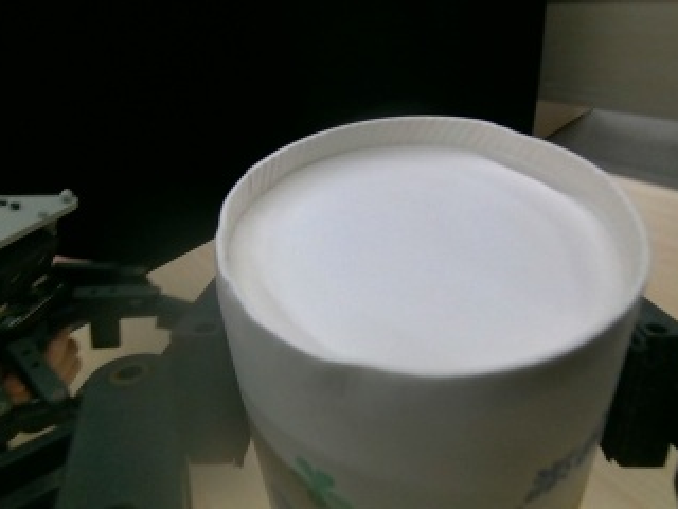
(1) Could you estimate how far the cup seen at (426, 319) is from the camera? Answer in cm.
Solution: 6.8 cm
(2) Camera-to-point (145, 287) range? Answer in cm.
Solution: 30.7 cm
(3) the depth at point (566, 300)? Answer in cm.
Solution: 6.8 cm
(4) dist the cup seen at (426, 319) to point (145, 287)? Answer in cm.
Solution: 27.8 cm
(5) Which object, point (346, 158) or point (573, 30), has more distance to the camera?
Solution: point (573, 30)
